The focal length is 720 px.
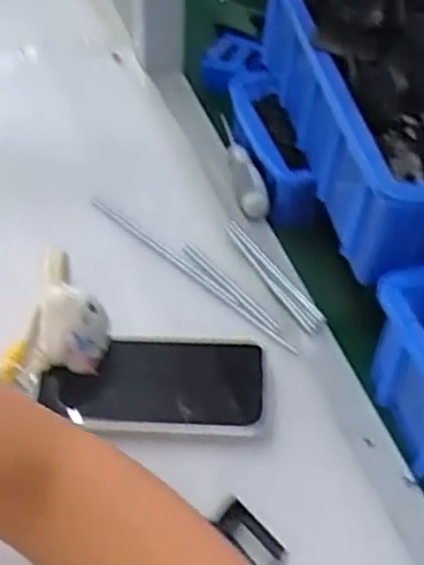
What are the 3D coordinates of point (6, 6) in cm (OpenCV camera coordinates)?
(-21.5, -28.4, 77.5)

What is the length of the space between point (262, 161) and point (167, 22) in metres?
0.220

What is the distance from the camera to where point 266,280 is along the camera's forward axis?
0.534 metres

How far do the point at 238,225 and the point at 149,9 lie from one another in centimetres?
26.4

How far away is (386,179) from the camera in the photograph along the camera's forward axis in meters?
0.425

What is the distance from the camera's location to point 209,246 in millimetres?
561

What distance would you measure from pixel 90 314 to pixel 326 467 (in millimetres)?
170

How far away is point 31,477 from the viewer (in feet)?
0.990

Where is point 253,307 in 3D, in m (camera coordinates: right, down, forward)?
(0.029, 0.018, 0.513)

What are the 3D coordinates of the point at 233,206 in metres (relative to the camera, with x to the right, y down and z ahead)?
(0.016, -0.059, 0.590)

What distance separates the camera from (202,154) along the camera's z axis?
0.633 meters

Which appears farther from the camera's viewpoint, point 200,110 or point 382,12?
point 200,110

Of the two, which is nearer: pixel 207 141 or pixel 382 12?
pixel 382 12

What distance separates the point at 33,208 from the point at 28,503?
1.178 feet

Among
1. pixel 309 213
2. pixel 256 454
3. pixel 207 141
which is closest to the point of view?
pixel 256 454

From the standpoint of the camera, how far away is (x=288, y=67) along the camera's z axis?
0.579 m

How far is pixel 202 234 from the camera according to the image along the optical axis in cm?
57.3

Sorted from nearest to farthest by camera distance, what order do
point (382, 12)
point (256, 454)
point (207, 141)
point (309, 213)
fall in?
point (256, 454) → point (382, 12) → point (309, 213) → point (207, 141)

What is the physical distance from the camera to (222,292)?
0.526 m

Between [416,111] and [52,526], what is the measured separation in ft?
1.069

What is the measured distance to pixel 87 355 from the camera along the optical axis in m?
0.448

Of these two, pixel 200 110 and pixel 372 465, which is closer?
pixel 372 465

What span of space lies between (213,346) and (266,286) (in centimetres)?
7.4
